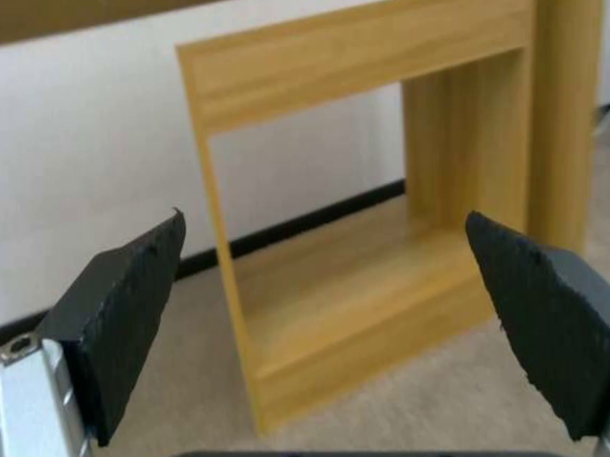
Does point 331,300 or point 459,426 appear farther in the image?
point 331,300

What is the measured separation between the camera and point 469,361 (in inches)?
25.02

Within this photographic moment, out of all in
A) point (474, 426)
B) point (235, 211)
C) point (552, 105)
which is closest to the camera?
point (474, 426)

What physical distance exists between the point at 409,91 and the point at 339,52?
49.3 cm

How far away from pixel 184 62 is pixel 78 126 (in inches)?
27.49

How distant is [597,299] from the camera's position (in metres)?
0.080

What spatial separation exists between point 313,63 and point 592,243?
2.663 feet

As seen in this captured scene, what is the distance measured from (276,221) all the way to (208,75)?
760 millimetres

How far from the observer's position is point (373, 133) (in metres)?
1.228

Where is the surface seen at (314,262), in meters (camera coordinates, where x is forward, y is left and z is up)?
(0.835, -0.022, -0.061)

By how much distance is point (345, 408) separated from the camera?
60.7cm

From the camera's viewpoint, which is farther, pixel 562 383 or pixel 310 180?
pixel 310 180

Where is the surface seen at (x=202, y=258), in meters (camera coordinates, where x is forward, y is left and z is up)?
(1.135, 0.340, -0.074)

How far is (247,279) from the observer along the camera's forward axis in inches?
32.71

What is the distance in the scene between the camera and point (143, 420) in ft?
2.267

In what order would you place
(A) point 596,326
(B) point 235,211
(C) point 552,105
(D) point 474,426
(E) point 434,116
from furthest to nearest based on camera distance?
(B) point 235,211
(E) point 434,116
(C) point 552,105
(D) point 474,426
(A) point 596,326

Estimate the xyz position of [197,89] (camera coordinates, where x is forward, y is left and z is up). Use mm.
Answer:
(442, 140, 136)

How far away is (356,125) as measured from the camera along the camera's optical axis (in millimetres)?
1203

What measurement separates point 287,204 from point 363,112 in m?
0.355

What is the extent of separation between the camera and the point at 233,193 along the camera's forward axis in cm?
112.3

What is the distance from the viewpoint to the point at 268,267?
0.864 meters

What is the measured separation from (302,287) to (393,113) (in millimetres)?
705
